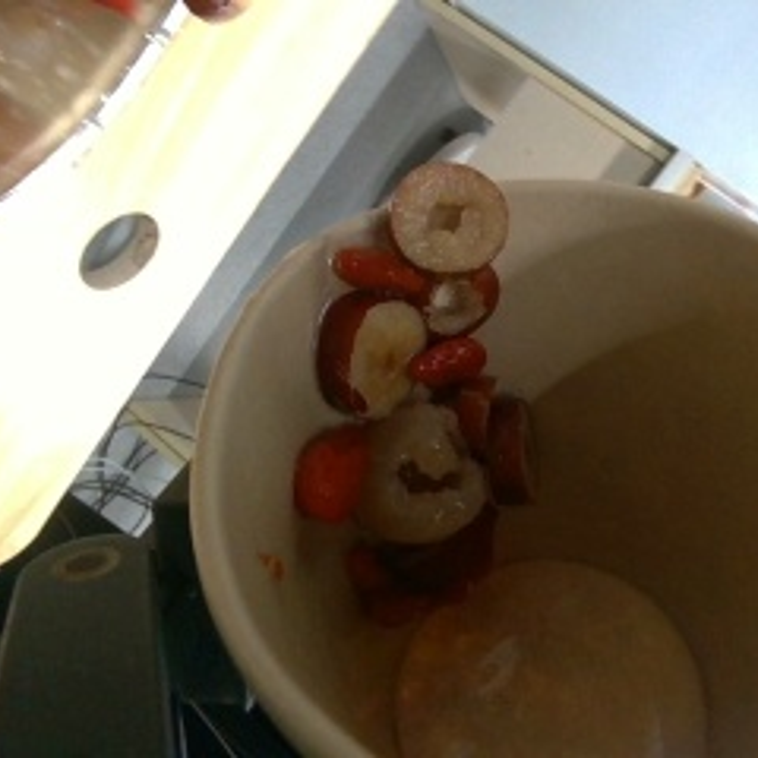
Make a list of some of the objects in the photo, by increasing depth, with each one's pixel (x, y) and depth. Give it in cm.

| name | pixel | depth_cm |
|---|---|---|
| dried red date slice | [367, 342] | 11.5 |
| dried red date slice | [443, 216] | 11.7 |
| dried red date slice | [459, 304] | 12.5 |
| dried red date slice | [472, 402] | 13.1 |

